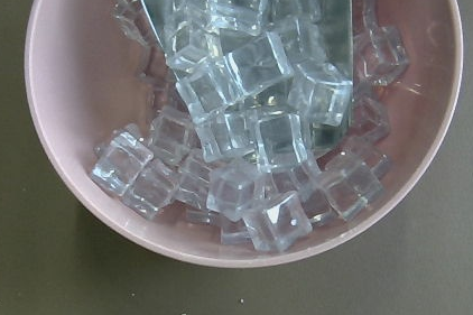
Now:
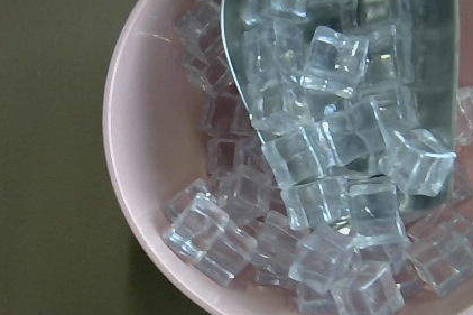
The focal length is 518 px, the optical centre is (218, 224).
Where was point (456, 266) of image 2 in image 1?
[363, 193]
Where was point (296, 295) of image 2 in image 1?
[220, 230]
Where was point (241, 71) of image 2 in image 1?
[159, 15]
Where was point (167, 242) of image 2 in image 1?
[95, 179]
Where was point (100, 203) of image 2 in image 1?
hidden
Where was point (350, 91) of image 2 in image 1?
[257, 28]
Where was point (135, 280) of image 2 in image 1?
[82, 226]
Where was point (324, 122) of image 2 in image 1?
[229, 56]
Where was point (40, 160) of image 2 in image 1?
out of view
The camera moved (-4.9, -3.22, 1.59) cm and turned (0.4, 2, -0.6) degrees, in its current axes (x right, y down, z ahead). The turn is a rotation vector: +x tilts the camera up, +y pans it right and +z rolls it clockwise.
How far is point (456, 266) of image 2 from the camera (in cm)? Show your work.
In image 1: (363, 193)
Lens distortion: small
Corrected for the turn = (363, 193) rotated by (-0.4, -2, 0.6) degrees = (344, 198)
Disparity in x = 344 − 456 = -112 px
Pixels from centre = 344 − 218 = 126 px
Depth = (focal length × move right − pixels from centre × move ahead) ÷ disparity = (518 × (-4.9) − 126 × 1.59) ÷ (-112) = (-2538.2 − 200.34) ÷ (-112) = -2738.54 ÷ (-112) = 24.5 cm
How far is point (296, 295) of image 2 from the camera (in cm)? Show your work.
In image 1: (220, 230)
Lens distortion: small
Corrected for the turn = (220, 230) rotated by (-0.4, -2, 0.6) degrees = (202, 234)
Disparity in x = 202 − 296 = -94 px
Pixels from centre = 202 − 218 = -16 px
Depth = (focal length × move right − pixels from centre × move ahead) ÷ disparity = (518 × (-4.9) − (-16) × 1.59) ÷ (-94) = (-2538.2 − (-25.44)) ÷ (-94) = -2512.76 ÷ (-94) = 26.7 cm
